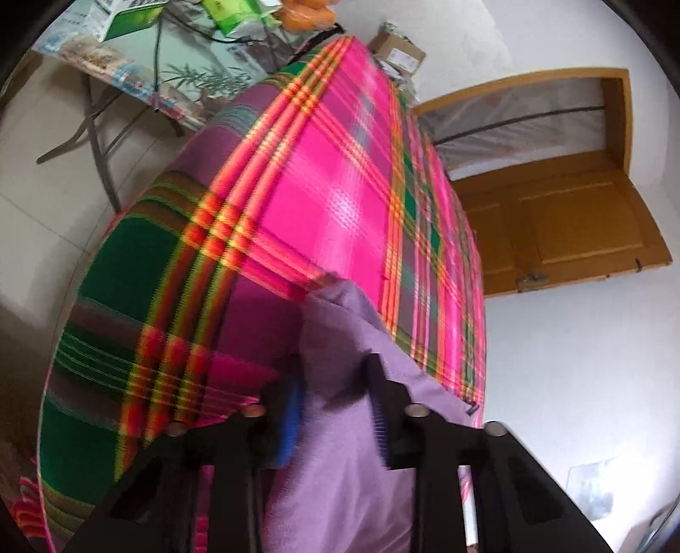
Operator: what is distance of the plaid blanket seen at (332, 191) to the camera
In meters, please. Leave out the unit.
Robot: 0.171
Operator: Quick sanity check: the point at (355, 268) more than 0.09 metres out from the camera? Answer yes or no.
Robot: Yes.
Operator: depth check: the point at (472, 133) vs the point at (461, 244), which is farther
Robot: point at (472, 133)
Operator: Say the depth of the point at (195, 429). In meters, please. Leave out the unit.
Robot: 0.068
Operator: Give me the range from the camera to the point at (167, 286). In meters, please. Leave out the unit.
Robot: 0.083
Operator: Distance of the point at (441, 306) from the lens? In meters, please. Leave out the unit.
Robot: 0.324
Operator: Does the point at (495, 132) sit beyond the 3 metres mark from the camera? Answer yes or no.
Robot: No.
